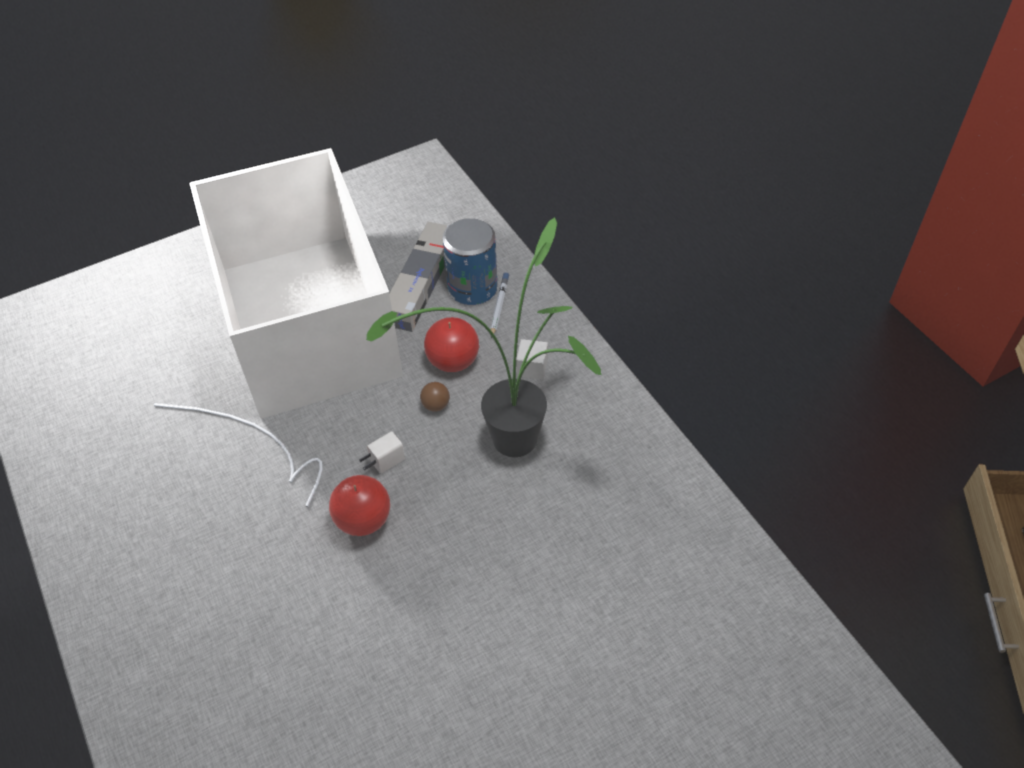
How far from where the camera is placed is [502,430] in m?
1.224

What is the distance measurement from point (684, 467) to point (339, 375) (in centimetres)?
46.9

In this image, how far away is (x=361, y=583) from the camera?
1182 mm

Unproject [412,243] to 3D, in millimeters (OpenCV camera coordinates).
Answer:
(-154, -217, 1538)

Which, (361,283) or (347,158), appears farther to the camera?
(347,158)

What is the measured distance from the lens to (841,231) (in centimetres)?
256.4

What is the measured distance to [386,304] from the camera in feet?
4.124

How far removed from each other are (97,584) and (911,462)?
1643 millimetres

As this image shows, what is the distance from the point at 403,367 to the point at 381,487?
0.237 m

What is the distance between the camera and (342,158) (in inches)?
109.64

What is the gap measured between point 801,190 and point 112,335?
1.882 m

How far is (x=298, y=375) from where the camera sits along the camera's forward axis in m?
1.298

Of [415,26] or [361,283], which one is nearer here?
[361,283]

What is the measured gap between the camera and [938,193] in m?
2.123

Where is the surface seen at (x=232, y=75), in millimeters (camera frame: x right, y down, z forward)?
(-854, -943, 3039)

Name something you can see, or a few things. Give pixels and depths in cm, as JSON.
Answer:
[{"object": "pencil", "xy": [499, 302], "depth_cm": 144.5}]

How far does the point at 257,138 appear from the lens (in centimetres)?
284.8

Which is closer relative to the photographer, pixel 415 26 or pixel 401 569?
pixel 401 569
